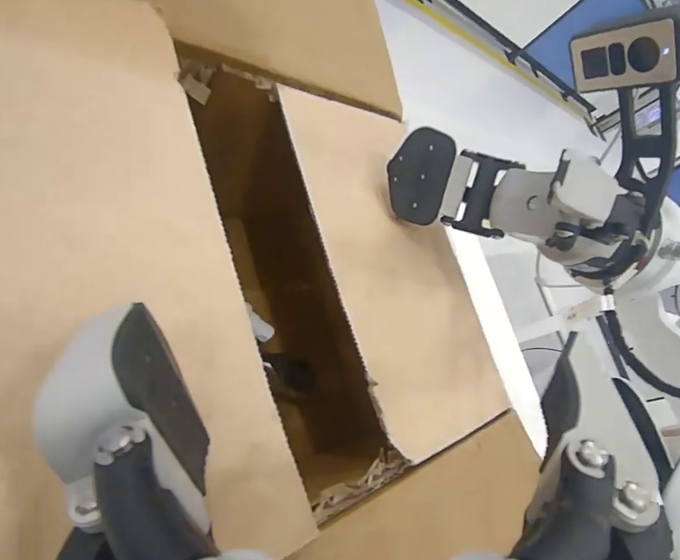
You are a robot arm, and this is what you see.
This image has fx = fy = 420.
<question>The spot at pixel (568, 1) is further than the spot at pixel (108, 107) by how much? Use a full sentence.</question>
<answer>Taking the spot at pixel (108, 107) as the reference, the spot at pixel (568, 1) is farther away by 3272 millimeters.</answer>
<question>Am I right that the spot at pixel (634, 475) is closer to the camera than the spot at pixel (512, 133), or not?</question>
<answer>yes</answer>
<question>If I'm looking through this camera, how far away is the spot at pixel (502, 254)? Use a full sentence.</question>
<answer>By my estimate, the spot at pixel (502, 254) is 2204 millimeters from the camera.</answer>
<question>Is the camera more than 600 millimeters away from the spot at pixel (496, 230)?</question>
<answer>no</answer>
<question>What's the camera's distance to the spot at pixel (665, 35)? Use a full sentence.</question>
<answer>The spot at pixel (665, 35) lies at roughly 202 millimeters from the camera.</answer>
